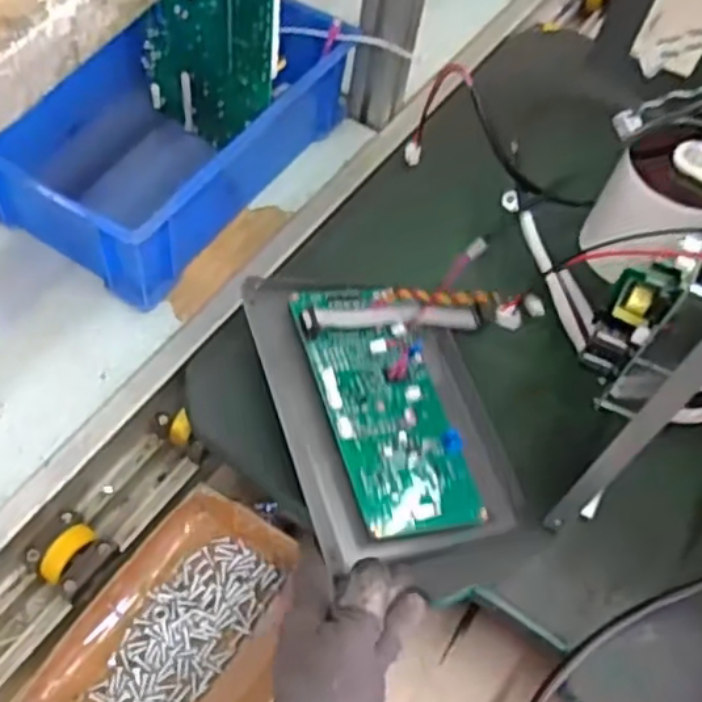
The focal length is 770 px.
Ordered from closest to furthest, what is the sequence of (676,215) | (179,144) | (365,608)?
(365,608) → (676,215) → (179,144)

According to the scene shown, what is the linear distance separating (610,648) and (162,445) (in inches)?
13.89

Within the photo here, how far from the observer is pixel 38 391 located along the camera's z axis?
0.568 meters

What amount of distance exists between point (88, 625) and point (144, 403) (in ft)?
0.568

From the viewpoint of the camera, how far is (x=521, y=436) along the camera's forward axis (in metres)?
0.590

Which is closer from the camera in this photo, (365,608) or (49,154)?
(365,608)

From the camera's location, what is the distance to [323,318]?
582 millimetres

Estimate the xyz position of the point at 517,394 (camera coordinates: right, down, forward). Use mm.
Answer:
(123, 36, 611)

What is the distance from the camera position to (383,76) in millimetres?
745

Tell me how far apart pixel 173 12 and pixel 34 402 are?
33.2cm

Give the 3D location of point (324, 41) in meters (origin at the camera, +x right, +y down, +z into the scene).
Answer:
(-0.028, -0.259, 0.715)

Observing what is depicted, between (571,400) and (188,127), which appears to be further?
(188,127)

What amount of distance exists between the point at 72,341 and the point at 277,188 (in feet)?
0.777

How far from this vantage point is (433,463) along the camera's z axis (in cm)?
53.8

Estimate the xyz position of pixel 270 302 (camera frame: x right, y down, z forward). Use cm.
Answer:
(-6.2, -3.4, 58.5)

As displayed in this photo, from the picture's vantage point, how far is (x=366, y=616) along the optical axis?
405mm

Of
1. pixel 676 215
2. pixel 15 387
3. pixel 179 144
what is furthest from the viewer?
pixel 179 144

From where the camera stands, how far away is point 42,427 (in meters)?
0.549

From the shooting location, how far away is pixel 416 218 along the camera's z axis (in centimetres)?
69.3

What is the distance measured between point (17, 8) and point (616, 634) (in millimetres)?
478

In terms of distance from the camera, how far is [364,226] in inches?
27.11

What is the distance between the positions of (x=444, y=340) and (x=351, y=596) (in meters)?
0.261

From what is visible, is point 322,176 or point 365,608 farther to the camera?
point 322,176
